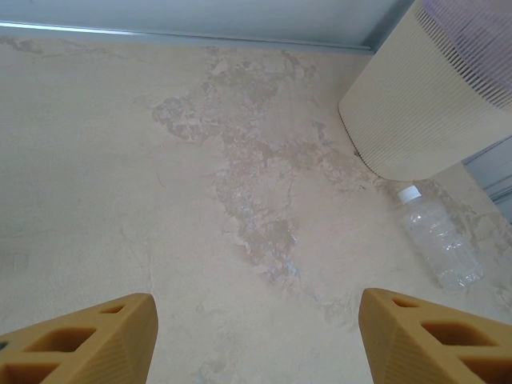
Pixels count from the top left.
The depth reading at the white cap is four hundred ninety-one millimetres.
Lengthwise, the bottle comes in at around one hundred sixty-eight millimetres.
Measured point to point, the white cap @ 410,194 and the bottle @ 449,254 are one hundred sixteen millimetres apart.
